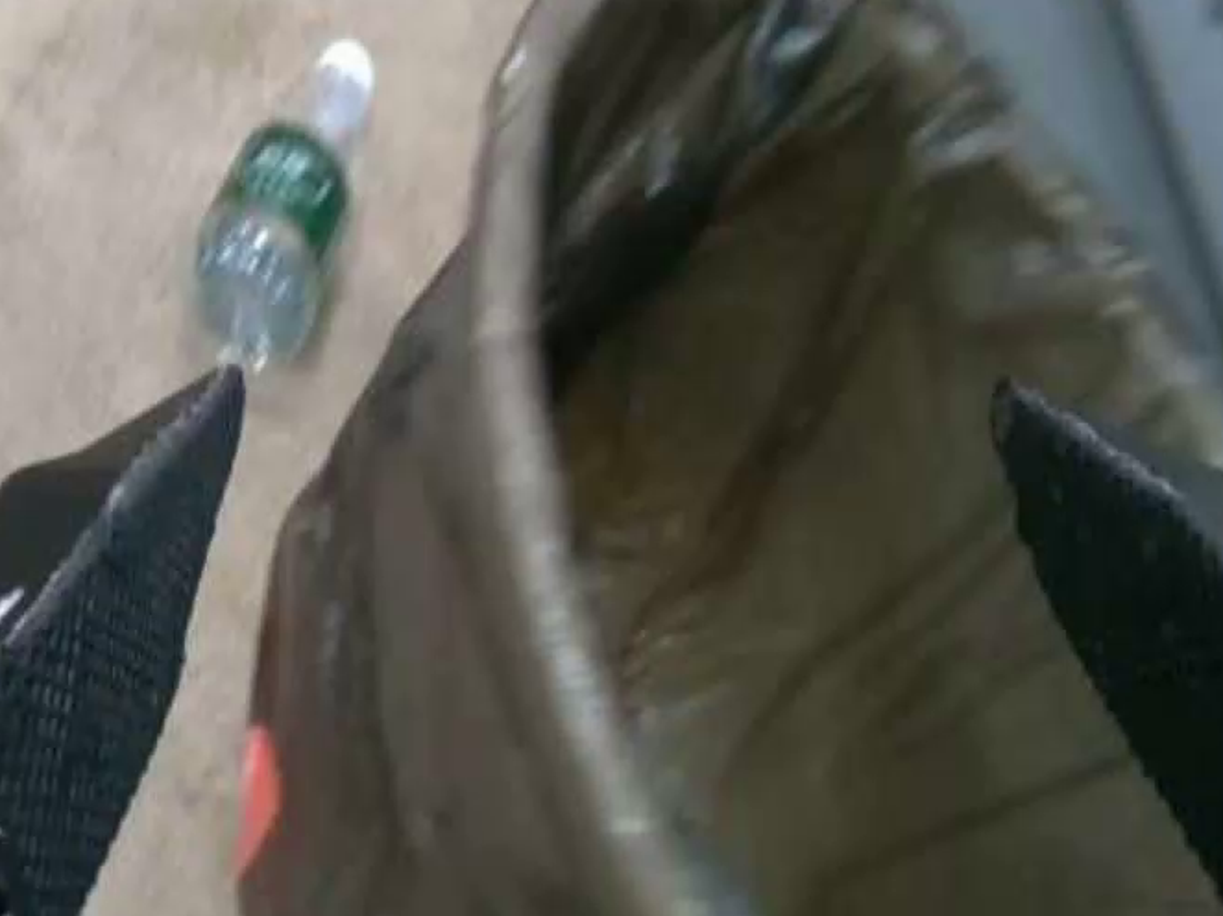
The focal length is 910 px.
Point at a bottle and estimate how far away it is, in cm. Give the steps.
Location: (278, 235)
Endpoints: (219, 185), (345, 215)
Size in the image = √((345 − 219)² + (215 − 185)²) = 130 px
True size ≈ 5.2 cm
Depth = focal length × true size ÷ size in the image = 910 × 5.2 ÷ 130 = 36.4 cm
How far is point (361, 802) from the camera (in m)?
0.177
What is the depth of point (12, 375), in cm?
33.5
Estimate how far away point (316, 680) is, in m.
0.199
